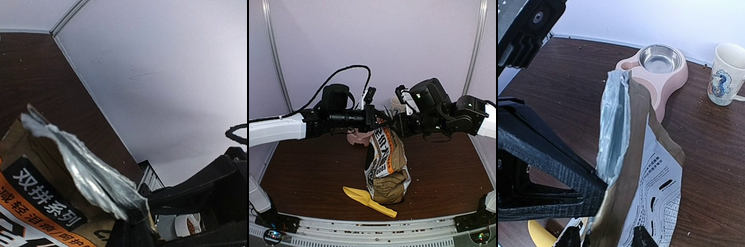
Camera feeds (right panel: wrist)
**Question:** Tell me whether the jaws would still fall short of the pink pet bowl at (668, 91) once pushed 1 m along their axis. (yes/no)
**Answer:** No

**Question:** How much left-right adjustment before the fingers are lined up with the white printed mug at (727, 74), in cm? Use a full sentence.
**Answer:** The lateral offset of the white printed mug at (727, 74) from the gripper fingertips is 26.0 cm to the right.

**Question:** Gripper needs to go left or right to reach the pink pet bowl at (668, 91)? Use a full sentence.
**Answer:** To line up with the pink pet bowl at (668, 91), the gripper must shift right.

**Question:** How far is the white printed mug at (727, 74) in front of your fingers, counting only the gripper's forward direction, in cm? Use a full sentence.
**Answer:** The approach depth from the fingertips to the white printed mug at (727, 74) is about 29.3 cm.

